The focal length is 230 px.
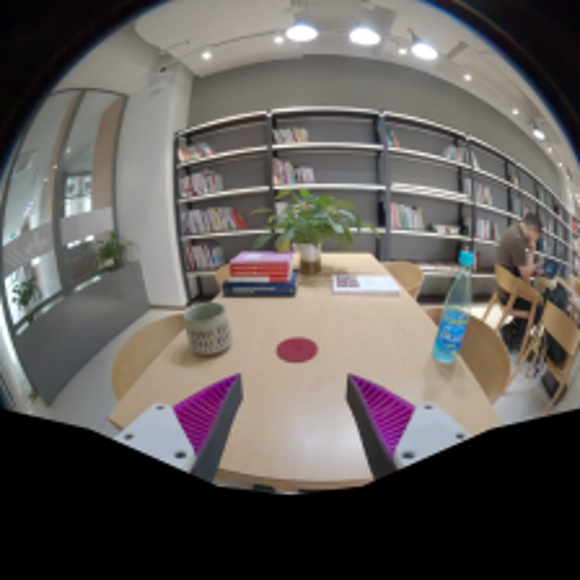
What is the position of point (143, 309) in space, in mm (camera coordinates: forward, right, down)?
(2325, -1791, 244)

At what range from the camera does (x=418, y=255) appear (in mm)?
2290

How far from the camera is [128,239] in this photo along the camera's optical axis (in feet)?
7.196

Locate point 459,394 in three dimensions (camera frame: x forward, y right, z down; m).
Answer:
(0.284, 0.304, 0.190)

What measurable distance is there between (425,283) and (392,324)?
2.277 metres

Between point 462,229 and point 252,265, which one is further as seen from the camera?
point 462,229

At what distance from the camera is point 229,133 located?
2.028 m

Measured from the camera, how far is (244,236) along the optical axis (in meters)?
2.450

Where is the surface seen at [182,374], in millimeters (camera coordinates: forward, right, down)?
(396, -218, 171)

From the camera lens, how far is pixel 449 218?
2053 mm

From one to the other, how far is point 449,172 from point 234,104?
8.539 feet

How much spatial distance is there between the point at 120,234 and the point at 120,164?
0.932 metres

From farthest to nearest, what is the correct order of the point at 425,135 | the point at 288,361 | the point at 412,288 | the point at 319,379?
the point at 425,135 → the point at 412,288 → the point at 288,361 → the point at 319,379

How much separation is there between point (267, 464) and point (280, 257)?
0.654m

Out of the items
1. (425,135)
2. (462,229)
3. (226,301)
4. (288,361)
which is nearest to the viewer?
(288,361)

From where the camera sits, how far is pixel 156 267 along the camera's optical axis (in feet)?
7.490

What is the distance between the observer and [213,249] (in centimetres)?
238.6

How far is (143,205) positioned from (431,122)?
10.728 ft

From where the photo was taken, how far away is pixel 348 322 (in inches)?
22.54

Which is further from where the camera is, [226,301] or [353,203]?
[353,203]

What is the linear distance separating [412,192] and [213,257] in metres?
2.223

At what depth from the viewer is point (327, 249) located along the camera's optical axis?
2334 millimetres

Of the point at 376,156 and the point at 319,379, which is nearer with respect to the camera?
the point at 319,379
